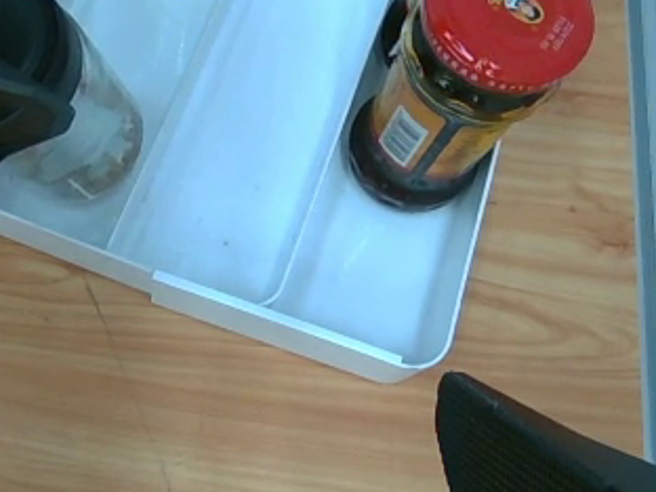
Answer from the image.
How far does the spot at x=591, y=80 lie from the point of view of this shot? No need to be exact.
20in
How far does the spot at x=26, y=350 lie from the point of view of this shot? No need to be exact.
15in
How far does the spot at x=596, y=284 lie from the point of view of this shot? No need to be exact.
18in
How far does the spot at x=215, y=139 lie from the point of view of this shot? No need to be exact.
17in
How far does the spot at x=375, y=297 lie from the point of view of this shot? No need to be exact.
16in
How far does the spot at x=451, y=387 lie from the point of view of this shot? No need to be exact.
6in
